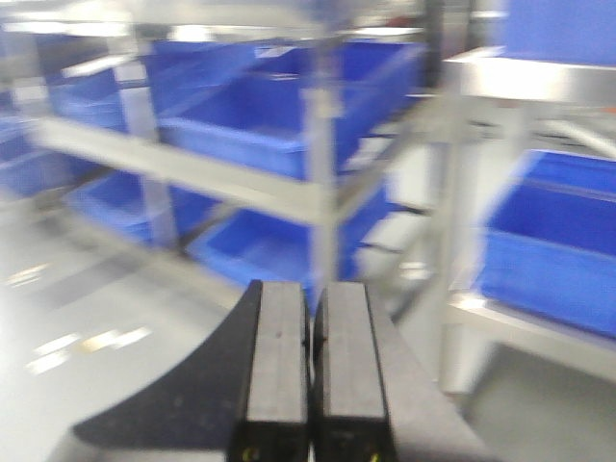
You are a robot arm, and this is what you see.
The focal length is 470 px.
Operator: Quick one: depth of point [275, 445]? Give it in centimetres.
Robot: I'd say 7.1 centimetres.
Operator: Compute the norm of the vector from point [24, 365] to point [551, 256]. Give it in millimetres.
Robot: The distance is about 1437 millimetres.
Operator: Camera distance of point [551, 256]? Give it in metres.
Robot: Its depth is about 0.962 metres.
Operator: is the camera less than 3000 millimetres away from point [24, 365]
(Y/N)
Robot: Y.
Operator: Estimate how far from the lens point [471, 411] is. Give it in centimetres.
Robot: I'd estimate 114.5 centimetres.
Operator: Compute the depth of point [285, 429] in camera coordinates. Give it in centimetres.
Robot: Roughly 7.0 centimetres from the viewpoint.
